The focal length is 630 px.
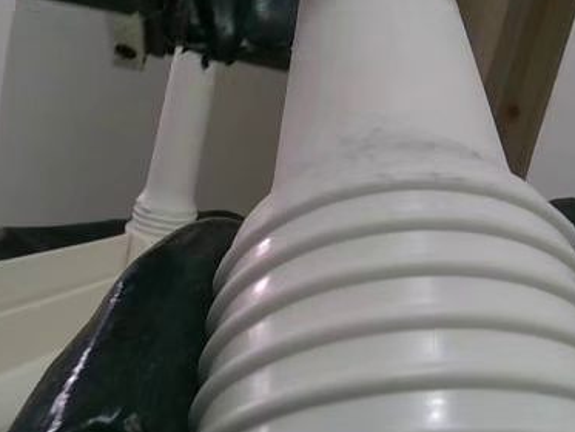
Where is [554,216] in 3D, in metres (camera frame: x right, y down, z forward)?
(0.029, 0.000, 0.066)

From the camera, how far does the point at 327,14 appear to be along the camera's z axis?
0.10 m

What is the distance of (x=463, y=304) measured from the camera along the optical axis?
5.4 cm

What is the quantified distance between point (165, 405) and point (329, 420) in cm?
1.8

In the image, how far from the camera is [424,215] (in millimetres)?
59

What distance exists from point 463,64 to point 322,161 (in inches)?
1.30

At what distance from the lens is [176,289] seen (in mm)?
72

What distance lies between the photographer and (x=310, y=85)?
9.2cm

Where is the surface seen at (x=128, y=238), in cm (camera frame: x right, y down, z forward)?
(-11.9, 1.6, 48.3)

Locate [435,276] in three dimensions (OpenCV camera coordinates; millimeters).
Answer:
(14, 6, 57)

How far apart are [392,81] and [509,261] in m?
0.03

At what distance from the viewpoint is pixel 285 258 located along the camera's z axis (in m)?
0.06

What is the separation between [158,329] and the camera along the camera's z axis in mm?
67

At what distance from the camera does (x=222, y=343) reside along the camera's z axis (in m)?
0.06

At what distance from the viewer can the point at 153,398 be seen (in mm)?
62

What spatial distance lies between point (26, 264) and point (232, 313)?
35.0 cm
